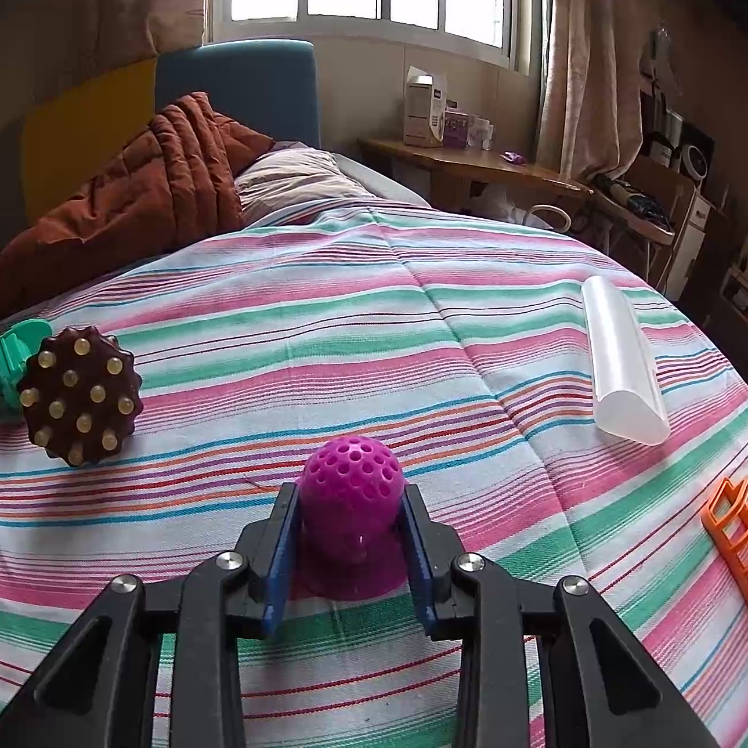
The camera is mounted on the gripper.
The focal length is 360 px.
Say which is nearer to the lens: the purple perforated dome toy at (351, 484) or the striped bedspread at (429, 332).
purple perforated dome toy
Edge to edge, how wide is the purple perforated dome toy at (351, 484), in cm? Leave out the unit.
2.8
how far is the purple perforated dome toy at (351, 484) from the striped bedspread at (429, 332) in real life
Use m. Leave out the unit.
0.137
